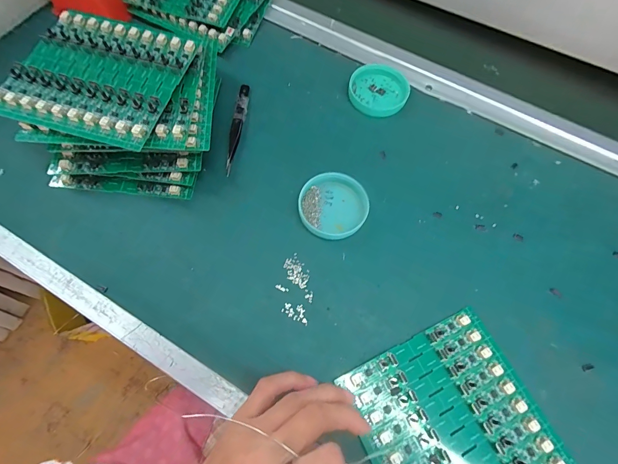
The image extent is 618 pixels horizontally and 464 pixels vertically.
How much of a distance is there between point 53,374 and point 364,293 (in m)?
1.064

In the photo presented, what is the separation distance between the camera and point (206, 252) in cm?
29.1

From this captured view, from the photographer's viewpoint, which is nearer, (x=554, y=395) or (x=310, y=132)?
(x=554, y=395)

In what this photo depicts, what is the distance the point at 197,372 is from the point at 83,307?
112 millimetres

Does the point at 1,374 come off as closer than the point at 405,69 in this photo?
No

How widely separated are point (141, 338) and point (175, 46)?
0.876 feet

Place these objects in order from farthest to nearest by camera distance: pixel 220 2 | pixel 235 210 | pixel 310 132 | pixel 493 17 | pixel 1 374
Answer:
pixel 1 374, pixel 493 17, pixel 220 2, pixel 310 132, pixel 235 210

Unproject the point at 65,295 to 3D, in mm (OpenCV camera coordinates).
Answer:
(-205, 54, 267)

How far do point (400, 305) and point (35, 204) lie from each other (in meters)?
0.356

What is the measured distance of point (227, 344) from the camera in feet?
0.865

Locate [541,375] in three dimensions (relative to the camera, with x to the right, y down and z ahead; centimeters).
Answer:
(18.9, 11.7, 26.9)

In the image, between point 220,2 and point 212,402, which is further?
point 220,2

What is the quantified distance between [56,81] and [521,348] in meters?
0.460

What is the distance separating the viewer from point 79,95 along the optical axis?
0.273 meters

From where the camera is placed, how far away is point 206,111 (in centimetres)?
30.3

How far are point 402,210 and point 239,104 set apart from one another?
210mm

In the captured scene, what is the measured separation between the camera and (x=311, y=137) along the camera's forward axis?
0.346 m

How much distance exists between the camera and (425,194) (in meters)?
0.330

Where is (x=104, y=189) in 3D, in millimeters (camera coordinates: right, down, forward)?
(-199, -41, 308)

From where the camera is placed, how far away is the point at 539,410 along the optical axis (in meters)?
0.257

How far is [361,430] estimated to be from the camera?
0.225 meters

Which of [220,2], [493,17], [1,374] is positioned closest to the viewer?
[220,2]

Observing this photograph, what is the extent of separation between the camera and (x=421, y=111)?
370mm
